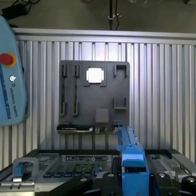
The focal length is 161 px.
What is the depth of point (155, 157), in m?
0.448
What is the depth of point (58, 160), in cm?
42.3
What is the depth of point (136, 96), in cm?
49.1
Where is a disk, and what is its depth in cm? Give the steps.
Location: (130, 153)
Endpoints: (121, 163), (146, 160)
Span in the image = √((146 − 121)² + (163 − 160)²) = 25 px
Real span ≈ 2.0 cm
Depth = focal length × real span ÷ span in the image = 161 × 2.0 ÷ 25 = 12.9 cm
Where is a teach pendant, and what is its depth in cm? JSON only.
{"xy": [3, 69], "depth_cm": 42.6}
